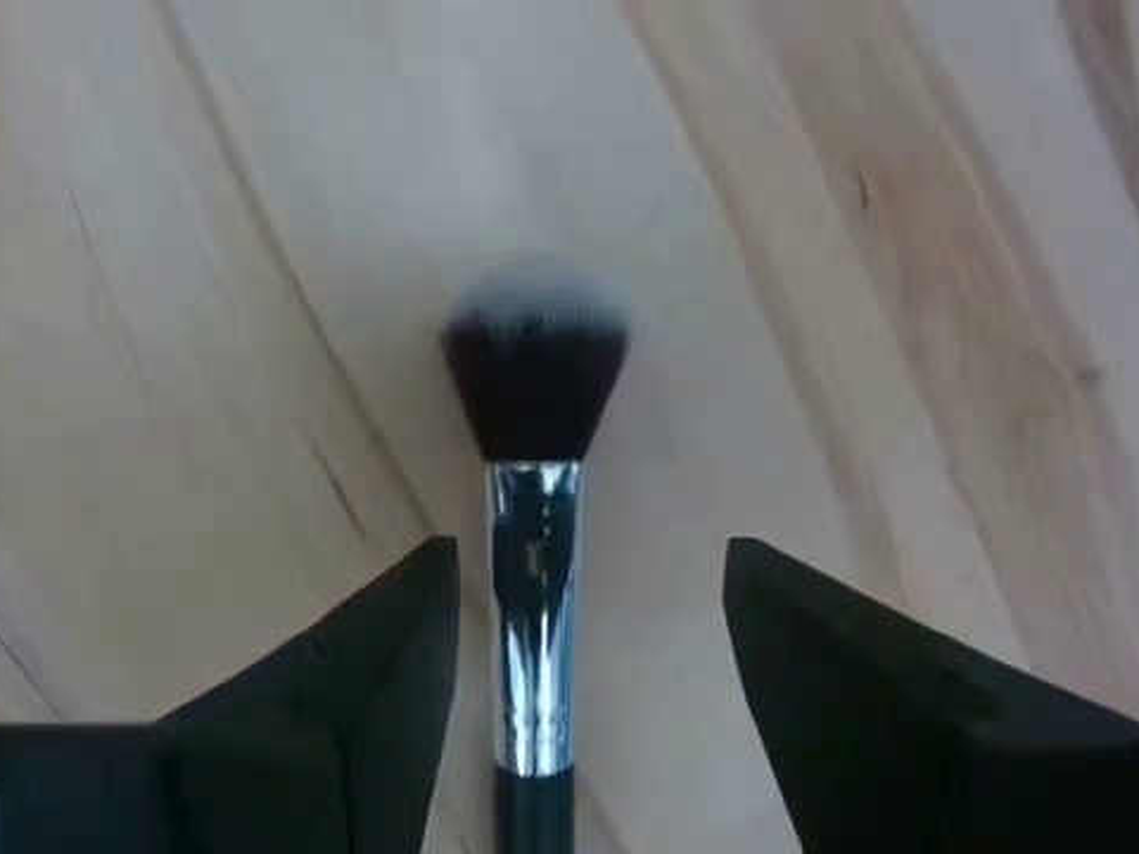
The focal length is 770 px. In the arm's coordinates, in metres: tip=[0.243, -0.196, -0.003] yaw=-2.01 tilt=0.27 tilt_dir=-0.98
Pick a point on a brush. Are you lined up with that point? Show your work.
Brush: pixel (535, 475)
Where the gripper would land: (583, 548)
Gap right in the picture ≈ -0.008 m
Gap up in the picture ≈ 0.012 m
Picture right, in the arm's axes = (cos(yaw), sin(yaw)) = (cos(-2.01), sin(-2.01)) = (-0.425, -0.905)
Picture up, in the arm's axes = (-sin(yaw), cos(yaw)) = (0.905, -0.425)
Move = gap right × picture right + gap up × picture up = -0.008 × (-0.425, -0.905) + 0.012 × (0.905, -0.425) = (0.014, 0.002) m
Goal = tip + move = (0.243, -0.196) + (0.014, 0.002) = (0.257, -0.194) m
Distance to move = √(0.014² + 0.002²) = 0.014 m
Lined up (within 0.02 m)? 0.014 < 0.02, so yes
